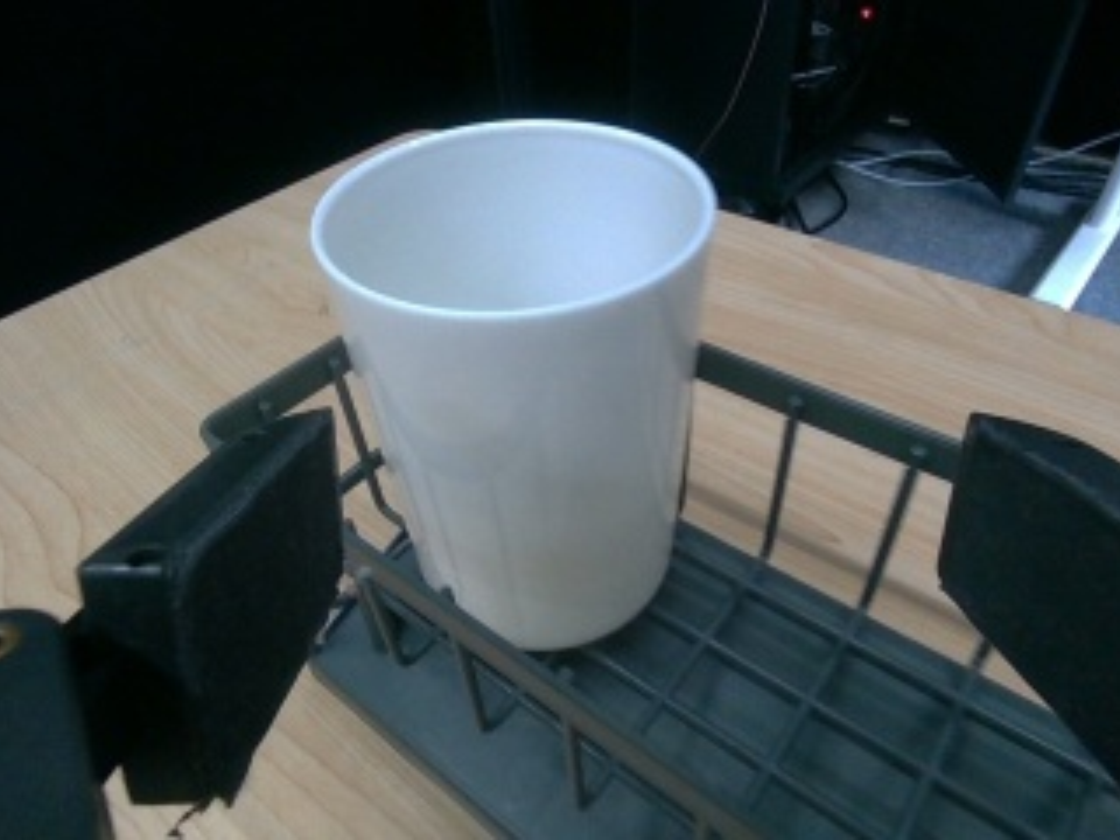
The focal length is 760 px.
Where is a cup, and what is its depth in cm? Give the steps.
Position in the image: (512, 236)
Edge pixels: (481, 125), (643, 606)
Span in the image = √((643 − 481)² + (606 − 125)²) = 508 px
Real span ≈ 11.4 cm
Distance = focal length × real span ÷ span in the image = 760 × 11.4 ÷ 508 = 17.1 cm
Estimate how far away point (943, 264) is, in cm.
146.0
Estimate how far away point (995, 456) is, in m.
0.08
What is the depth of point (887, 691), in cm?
18.1
